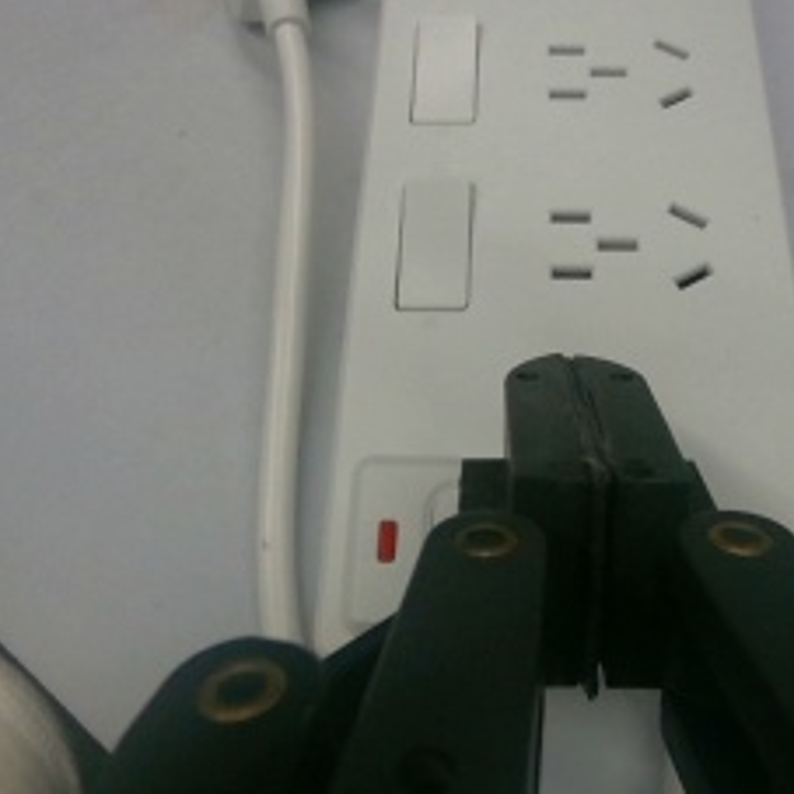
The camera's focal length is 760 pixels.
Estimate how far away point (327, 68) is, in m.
0.199
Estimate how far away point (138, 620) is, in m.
0.145
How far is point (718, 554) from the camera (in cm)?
6.9
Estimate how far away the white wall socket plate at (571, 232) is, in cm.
14.7
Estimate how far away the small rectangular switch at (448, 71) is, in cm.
16.9
